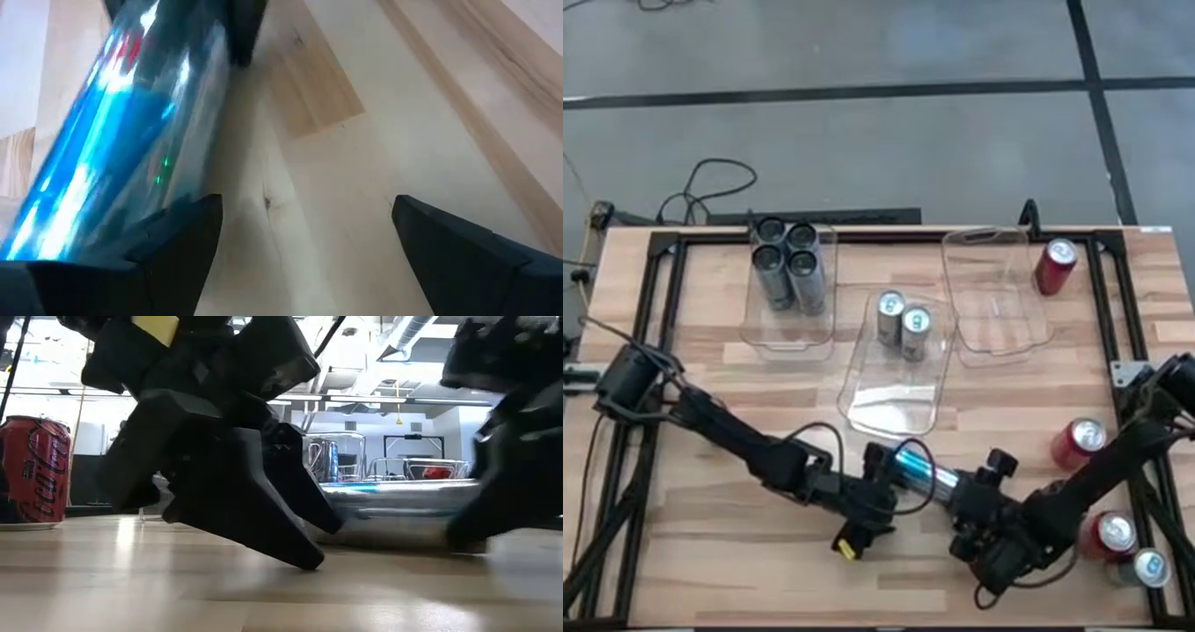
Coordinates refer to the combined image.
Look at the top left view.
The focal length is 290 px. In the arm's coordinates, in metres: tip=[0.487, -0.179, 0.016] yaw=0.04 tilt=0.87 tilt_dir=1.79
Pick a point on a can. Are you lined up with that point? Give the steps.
Can: pixel (105, 132)
Going straight down, the gripper lands at: (311, 211)
Gap right in the image ≈ -0.056 m
Gap up in the image ≈ 0.012 m
Image right, in the arm's axes = (cos(yaw), sin(yaw)) = (cos(0.04), sin(0.04)) = (0.999, 0.040)
Image up, in the arm's axes = (-sin(yaw), cos(yaw)) = (-0.040, 0.999)
Move = gap right × image right + gap up × image up = -0.056 × (0.999, 0.040) + 0.012 × (-0.040, 0.999) = (-0.056, 0.010) m
Target = tip + move = (0.487, -0.179) + (-0.056, 0.010) = (0.431, -0.169) m
Length of the move = √((-0.056)² + 0.010²) = 0.057 m
Lined up (within 0.02 m)? 0.057 ≥ 0.02, so no
